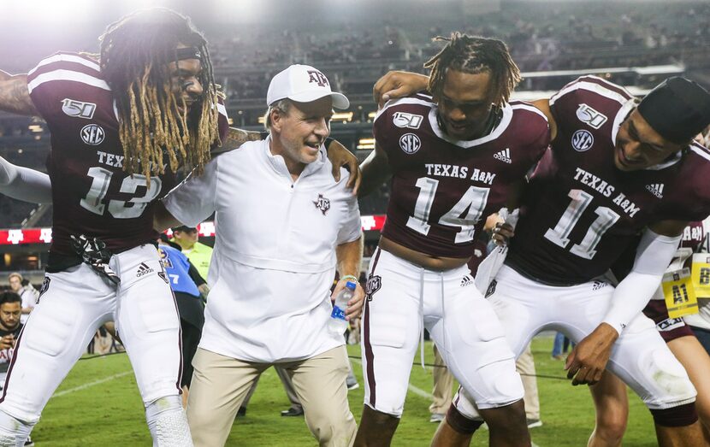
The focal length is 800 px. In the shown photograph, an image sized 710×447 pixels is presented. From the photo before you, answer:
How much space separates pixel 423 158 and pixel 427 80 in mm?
377

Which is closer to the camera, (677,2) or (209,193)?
(209,193)

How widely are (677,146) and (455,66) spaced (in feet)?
3.22

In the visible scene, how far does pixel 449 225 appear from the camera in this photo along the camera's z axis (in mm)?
3543

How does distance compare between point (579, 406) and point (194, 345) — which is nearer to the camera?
point (194, 345)

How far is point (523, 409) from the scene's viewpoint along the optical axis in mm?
3422

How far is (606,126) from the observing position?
3.49 metres

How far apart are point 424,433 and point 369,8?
113 ft

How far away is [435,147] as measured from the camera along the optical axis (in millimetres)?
3422

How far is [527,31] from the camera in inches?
1363

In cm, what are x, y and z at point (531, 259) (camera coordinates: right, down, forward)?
(84, 17, 383)

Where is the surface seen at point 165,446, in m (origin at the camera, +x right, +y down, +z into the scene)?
(-0.73, 0.86, 3.08)

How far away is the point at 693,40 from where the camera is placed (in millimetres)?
31922

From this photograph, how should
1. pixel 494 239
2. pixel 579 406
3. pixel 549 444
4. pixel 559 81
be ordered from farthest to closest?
pixel 559 81 > pixel 579 406 > pixel 549 444 > pixel 494 239

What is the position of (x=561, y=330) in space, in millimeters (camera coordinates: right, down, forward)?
(1008, 522, 3910)

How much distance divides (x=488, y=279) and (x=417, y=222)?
60 cm

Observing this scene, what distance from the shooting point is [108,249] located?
332 cm

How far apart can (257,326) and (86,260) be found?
75 centimetres

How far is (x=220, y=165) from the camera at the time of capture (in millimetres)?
3480

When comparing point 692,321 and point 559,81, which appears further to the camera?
point 559,81

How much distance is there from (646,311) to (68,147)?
3.00 m

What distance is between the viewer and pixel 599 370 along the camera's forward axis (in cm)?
353

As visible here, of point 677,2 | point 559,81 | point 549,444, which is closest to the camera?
point 549,444
